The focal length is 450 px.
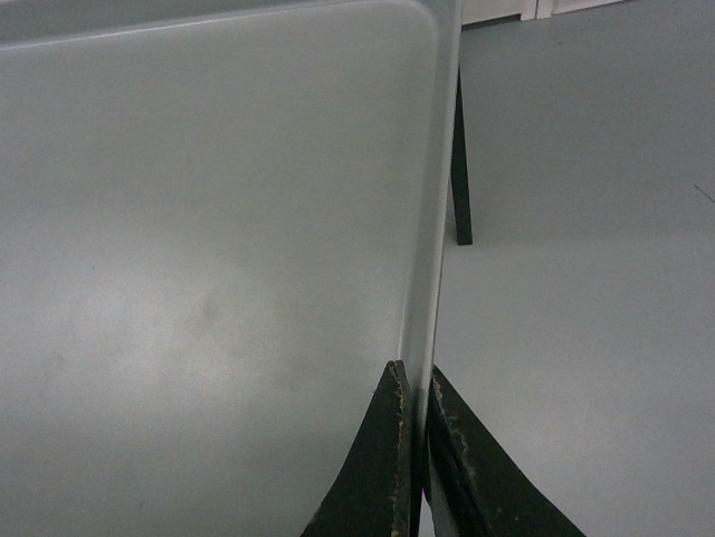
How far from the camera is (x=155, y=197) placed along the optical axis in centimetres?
14.3

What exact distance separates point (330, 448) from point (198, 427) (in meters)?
0.035

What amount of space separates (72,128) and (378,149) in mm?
120

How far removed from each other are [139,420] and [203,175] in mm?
76

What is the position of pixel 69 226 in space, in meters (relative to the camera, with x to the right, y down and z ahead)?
(-0.098, -0.017, 0.146)

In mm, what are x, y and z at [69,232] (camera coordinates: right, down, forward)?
(-97, -15, 145)

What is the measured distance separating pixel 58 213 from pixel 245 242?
0.072 meters

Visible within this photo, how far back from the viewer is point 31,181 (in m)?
0.159

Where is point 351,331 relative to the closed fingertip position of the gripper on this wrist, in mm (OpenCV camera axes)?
(-13, -9, 11)

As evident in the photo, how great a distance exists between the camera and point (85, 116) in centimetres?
16.8

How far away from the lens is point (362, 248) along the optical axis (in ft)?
0.399

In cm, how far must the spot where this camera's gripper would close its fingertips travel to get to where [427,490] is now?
2.4

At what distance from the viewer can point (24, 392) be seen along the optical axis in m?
0.124

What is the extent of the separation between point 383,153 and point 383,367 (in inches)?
2.55

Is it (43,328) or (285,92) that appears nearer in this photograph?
(43,328)

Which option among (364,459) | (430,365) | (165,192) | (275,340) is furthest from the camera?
(165,192)

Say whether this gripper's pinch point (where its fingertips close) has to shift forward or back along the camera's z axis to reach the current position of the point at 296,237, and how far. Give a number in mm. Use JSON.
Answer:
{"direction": "forward", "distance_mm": 26}

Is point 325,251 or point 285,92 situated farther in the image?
point 285,92

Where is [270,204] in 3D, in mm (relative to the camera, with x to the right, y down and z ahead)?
(-29, -22, 134)

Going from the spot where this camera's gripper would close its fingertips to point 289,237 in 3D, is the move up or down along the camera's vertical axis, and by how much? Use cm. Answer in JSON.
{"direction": "up", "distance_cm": 3.4}

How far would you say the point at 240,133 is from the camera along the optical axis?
0.488 ft

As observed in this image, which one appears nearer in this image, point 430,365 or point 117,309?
point 430,365

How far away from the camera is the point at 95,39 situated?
182 millimetres

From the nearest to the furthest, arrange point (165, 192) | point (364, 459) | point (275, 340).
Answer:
point (364, 459)
point (275, 340)
point (165, 192)

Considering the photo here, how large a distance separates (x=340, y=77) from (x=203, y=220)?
0.066 metres

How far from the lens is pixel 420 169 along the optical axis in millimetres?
127

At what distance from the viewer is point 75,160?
15.9 cm
